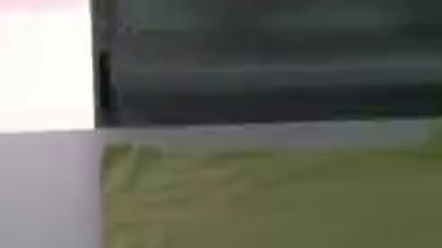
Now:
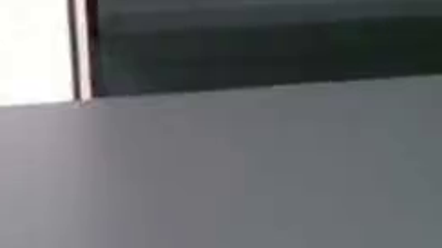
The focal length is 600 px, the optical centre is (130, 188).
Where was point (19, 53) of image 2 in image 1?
[49, 115]
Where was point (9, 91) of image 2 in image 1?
hidden
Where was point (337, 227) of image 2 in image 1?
[242, 217]
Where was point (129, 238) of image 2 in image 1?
[77, 218]
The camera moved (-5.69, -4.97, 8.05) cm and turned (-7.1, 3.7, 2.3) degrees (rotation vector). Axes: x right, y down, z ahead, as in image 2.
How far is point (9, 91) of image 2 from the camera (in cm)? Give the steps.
In image 1: hidden, so can't triangulate
Depth by eye ≈ 159.8 cm
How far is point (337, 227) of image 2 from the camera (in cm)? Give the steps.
In image 1: (242, 217)
Lens distortion: small
Corrected for the turn = (242, 217) rotated by (7.1, -3.7, -2.3) degrees = (202, 139)
Parallax in x = 202 - 337 = -135 px
Pixels from centre = 202 - 130 = 72 px
Depth = (focal length × move right - pixels from centre × move ahead) / parallax = (600 × (-5.69) - 72 × 8.05) / (-135) = (-3414 - 579.6) / (-135) = -3993.6 / (-135) = 29.6 cm
